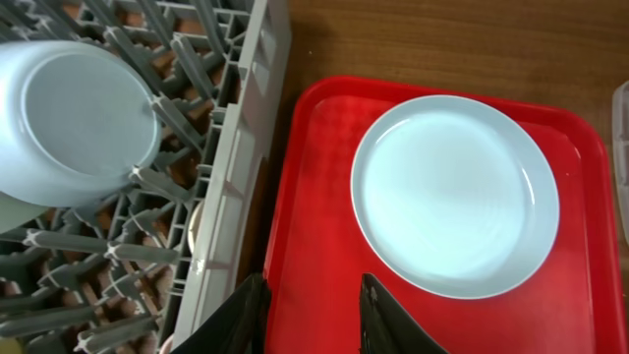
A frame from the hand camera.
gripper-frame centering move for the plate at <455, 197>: 132 mm to the right and 75 mm down
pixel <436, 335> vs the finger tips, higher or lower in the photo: lower
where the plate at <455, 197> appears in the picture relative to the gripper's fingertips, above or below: above
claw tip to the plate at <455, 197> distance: 243 mm
